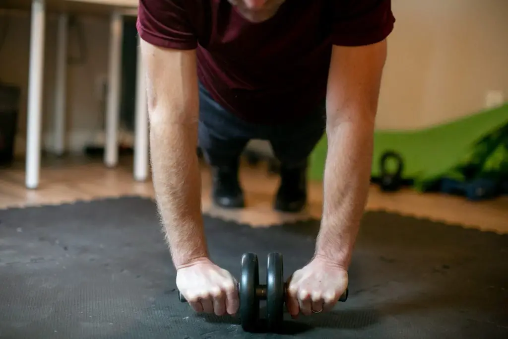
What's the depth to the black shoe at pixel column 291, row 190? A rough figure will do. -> Approx. 241 cm
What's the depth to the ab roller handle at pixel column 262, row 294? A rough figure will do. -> Approx. 136 cm
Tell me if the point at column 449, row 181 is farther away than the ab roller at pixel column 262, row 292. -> Yep
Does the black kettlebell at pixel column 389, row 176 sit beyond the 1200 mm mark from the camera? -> Yep
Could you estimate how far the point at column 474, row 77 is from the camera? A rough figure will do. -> Approx. 312 cm
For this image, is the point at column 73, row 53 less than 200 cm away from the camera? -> Nope
